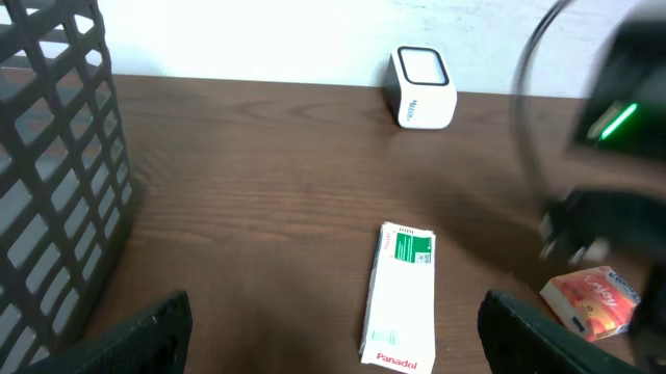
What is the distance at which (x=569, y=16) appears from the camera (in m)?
0.571

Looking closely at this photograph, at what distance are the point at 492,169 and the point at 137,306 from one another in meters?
0.442

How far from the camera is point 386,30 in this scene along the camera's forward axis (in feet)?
1.812

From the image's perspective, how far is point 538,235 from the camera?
0.381 meters

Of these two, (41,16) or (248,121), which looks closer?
(41,16)

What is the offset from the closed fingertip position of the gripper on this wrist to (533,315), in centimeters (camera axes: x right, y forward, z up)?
(4.5, -2.0, 0.5)

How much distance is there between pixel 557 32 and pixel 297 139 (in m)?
0.504

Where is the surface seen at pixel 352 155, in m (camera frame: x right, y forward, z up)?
(0.022, 0.452, 0.044)

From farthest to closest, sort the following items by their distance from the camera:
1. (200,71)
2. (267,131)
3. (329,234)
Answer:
(200,71) → (267,131) → (329,234)

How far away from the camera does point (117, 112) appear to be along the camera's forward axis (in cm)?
26.1

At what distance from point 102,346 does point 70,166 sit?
0.179 meters

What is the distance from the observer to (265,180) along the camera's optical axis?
39.4 cm

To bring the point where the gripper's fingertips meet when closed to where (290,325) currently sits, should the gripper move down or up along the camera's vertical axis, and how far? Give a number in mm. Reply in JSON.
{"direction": "down", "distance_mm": 77}

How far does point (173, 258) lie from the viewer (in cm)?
30.2

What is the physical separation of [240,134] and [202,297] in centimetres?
24.1

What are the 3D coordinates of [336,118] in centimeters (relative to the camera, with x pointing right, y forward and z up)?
(0.2, 51.6, 10.6)

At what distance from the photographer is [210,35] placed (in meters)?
0.526

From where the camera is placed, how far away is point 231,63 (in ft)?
1.835

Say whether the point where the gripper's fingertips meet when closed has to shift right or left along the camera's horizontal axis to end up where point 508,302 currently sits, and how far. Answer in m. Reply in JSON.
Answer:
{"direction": "right", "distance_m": 0.043}

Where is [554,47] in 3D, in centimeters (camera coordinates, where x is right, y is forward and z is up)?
(39.5, 60.5, 25.5)

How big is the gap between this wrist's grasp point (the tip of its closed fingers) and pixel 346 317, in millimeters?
200

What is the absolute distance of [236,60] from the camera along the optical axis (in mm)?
556

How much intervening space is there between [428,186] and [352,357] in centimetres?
23.5

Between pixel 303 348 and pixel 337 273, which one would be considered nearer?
pixel 303 348

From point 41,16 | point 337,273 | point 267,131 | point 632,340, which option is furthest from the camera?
point 267,131

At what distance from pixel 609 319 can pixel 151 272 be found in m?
0.390

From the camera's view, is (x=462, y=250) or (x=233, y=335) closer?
(x=233, y=335)
